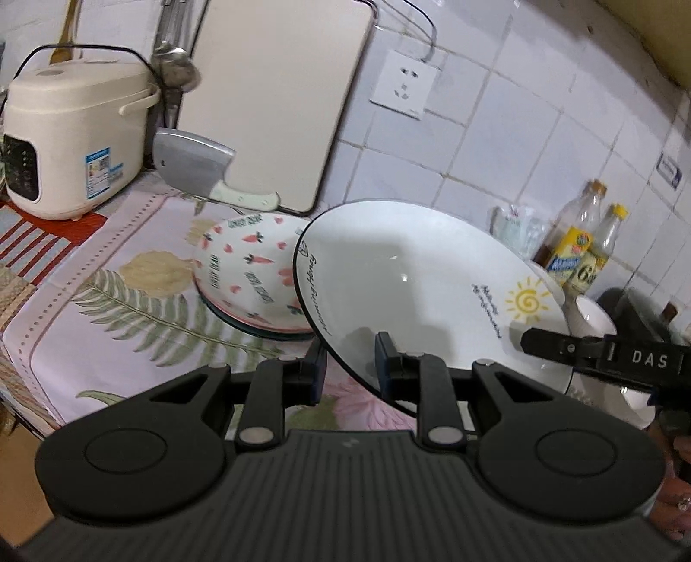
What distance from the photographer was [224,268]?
0.36 m

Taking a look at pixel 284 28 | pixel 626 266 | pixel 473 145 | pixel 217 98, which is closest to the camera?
pixel 284 28

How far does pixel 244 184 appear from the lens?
50.8 cm

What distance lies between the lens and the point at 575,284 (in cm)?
57.9

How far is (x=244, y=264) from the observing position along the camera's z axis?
1.240 ft

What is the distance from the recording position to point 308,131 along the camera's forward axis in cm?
46.8

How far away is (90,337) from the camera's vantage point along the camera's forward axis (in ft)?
0.79

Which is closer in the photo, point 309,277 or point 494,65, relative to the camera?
point 309,277

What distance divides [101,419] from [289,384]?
5.9 centimetres

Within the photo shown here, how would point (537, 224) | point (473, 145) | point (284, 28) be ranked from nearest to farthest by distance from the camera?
point (284, 28) → point (473, 145) → point (537, 224)

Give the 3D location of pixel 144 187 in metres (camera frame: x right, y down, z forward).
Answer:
(-0.347, -0.137, 0.460)

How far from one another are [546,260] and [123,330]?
71.0 cm

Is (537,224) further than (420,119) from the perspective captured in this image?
Yes

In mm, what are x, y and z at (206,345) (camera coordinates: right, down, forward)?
(-140, 76, 292)

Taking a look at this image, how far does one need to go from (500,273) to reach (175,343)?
1.001 feet

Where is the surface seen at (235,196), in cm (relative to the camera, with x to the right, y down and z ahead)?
(-18.2, -11.7, 49.2)

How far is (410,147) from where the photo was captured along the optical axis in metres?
0.52

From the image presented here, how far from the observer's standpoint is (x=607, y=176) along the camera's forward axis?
488 millimetres

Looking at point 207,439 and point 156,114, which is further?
point 156,114

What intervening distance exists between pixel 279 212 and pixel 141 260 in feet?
0.82

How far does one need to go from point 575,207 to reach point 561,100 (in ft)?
0.70

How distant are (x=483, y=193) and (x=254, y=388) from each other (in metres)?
0.57

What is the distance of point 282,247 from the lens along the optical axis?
426mm
